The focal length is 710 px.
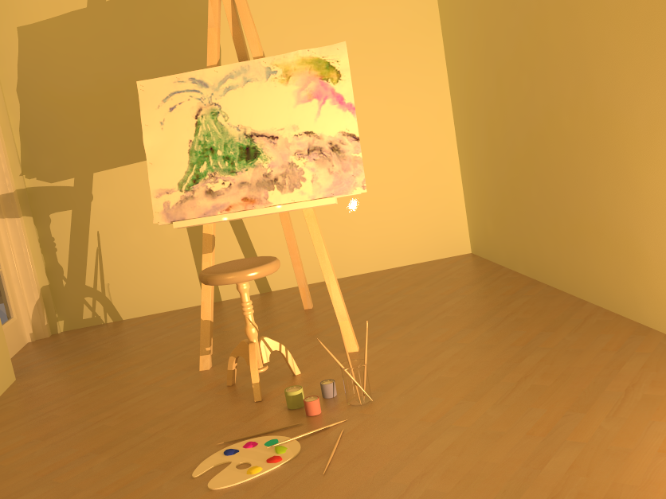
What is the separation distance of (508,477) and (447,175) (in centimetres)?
340

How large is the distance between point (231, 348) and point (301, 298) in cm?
69

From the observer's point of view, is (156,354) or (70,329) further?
(70,329)

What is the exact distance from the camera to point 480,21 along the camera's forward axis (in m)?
4.26

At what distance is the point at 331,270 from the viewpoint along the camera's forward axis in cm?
338

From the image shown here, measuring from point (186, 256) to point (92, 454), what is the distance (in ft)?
7.99

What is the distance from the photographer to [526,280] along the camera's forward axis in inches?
164

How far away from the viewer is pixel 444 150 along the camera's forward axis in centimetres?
513

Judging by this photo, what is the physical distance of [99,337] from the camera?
4.55 meters

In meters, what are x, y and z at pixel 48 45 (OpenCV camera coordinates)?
(-1.87, -1.34, 4.66)

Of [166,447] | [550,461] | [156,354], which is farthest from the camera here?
[156,354]

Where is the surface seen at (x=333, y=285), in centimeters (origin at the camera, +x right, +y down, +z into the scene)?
(0, 17, 338)

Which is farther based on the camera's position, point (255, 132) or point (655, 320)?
point (255, 132)

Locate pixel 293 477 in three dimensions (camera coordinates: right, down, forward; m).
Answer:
(-0.12, 0.71, 2.20)

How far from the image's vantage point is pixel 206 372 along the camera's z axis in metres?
3.42

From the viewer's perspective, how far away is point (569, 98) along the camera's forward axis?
335 cm

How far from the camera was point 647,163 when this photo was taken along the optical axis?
2818 mm

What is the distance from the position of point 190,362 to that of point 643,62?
251cm

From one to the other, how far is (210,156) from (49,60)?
1.96m

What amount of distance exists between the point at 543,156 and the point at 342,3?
1966 millimetres

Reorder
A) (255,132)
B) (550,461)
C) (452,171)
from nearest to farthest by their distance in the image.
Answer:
(550,461)
(255,132)
(452,171)

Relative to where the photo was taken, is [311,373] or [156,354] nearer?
[311,373]

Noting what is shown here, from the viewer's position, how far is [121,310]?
4959 mm
